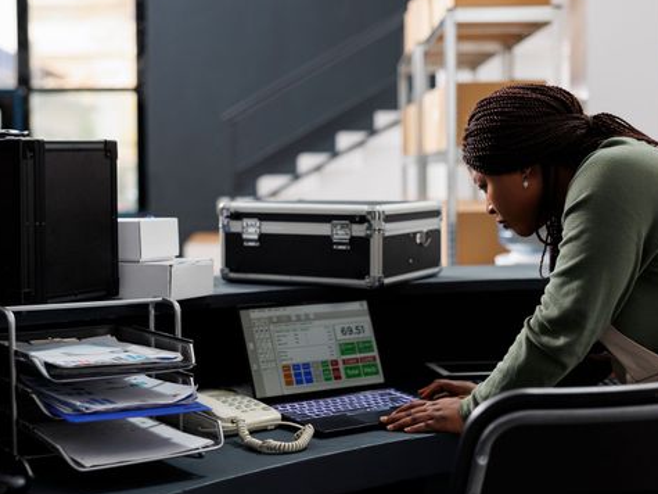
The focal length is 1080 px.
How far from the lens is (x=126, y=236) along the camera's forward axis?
193 cm

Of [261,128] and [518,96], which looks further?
[261,128]

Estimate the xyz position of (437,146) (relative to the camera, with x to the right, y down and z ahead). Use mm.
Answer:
(448, -416, 4462)

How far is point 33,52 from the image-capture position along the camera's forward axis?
8335 mm

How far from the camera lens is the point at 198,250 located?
22.5 feet

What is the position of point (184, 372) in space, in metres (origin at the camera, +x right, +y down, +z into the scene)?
(-0.23, 0.20, 1.72)

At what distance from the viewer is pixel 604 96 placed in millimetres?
3230

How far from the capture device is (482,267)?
2.56 metres

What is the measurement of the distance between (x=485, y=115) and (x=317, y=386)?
2.26ft

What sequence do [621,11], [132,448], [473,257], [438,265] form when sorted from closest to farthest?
[132,448]
[438,265]
[621,11]
[473,257]

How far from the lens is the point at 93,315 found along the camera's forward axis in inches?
70.2

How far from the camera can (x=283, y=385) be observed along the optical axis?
210 cm

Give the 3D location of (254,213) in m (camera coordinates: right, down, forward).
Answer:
(-0.16, -0.07, 2.28)

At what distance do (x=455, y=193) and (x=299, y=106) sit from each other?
4448mm

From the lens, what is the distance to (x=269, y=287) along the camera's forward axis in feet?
7.07

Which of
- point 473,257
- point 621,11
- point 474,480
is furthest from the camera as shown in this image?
point 473,257

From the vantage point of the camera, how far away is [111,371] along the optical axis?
1.58 meters

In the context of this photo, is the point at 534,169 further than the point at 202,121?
No

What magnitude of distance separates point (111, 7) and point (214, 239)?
232 cm

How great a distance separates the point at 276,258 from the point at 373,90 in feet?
20.8

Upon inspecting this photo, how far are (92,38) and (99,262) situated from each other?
23.2 ft

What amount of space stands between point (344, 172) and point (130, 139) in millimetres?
1771

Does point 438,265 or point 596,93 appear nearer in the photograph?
point 438,265
